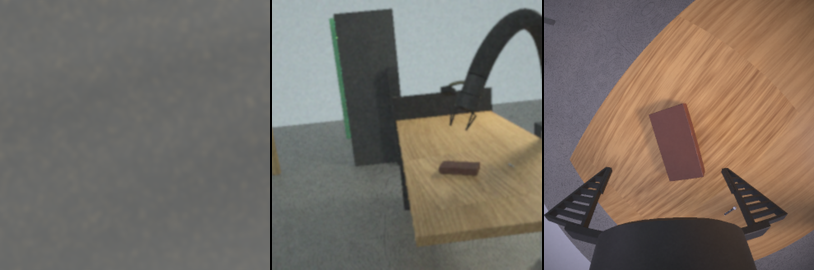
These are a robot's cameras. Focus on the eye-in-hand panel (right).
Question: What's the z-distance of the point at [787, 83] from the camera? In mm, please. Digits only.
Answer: 200

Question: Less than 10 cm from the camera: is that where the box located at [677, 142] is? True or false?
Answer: false

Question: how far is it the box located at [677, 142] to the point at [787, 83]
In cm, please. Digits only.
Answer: 23

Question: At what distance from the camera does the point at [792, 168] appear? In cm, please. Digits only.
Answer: 22

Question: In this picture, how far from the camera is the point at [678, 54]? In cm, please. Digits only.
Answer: 24

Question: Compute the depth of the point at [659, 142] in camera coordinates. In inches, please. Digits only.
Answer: 10

